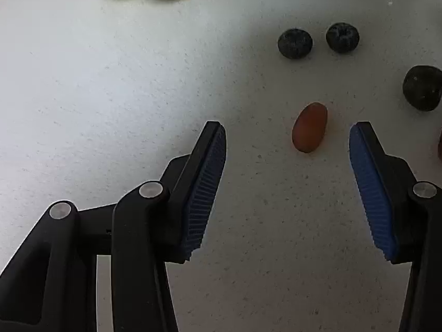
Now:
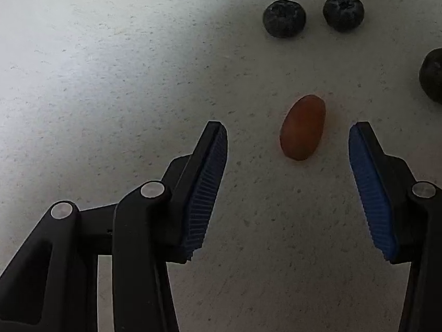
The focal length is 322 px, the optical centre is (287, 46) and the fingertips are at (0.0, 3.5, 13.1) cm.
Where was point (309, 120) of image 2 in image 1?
[314, 123]
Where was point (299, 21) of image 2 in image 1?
[306, 45]
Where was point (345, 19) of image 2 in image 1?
[343, 44]
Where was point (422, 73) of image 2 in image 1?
[404, 86]
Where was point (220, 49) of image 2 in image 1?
[244, 68]
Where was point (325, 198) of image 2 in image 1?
[325, 198]
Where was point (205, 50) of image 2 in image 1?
[231, 69]
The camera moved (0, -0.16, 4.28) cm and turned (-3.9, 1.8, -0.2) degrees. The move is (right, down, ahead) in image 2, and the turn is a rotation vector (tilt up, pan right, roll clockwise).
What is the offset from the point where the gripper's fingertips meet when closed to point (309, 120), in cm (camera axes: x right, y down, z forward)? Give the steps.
Match in image 1: (314, 123)
Lens distortion: small
Corrected for the turn = (314, 123) rotated by (3.9, -1.8, 0.2) degrees = (303, 100)
Parallax in y = 100 − 120 = -20 px
Pixels from centre = 100 − 46 = 54 px
Depth = (focal length × move down − pixels from centre × move ahead) ÷ parallax = (322 × (-0.16) − 54 × 4.28) ÷ (-20) = (-51.52 − 231.12) ÷ (-20) = -282.64 ÷ (-20) = 14.1 cm
Right of the camera = (x − centre x) × depth ÷ focal length = (309 − 287) × 14.1 ÷ 322 = 1.0 cm
Down from the camera = (y − centre y) × depth ÷ focal length = (120 − 46) × 14.1 ÷ 322 = 3.2 cm
Offset = (right, down, depth) − fingertips = (1.0, 3.2, 14.1) − (0.0, 3.5, 13.1) = (1.0, -0.3, 1.0) cm
Between the fingers? maybe
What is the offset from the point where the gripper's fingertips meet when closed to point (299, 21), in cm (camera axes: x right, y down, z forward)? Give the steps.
Match in image 1: (306, 45)
Lens distortion: small
Corrected for the turn = (306, 45) rotated by (3.9, -1.8, 0.2) degrees = (296, 23)
Parallax in x = 296 − 299 = -3 px, too small to triangulate
Depth ≈ 16.7 cm
Right of the camera = (x − centre x) × depth ÷ focal length = (299 − 287) × 16.7 ÷ 322 = 0.6 cm
Down from the camera = (y − centre y) × depth ÷ focal length = (21 − 46) × 16.7 ÷ 322 = -1.3 cm
Offset = (right, down, depth) − fingertips = (0.6, -1.3, 16.7) − (0.0, 3.5, 13.1) = (0.6, -4.8, 3.6) cm
Between the fingers? no
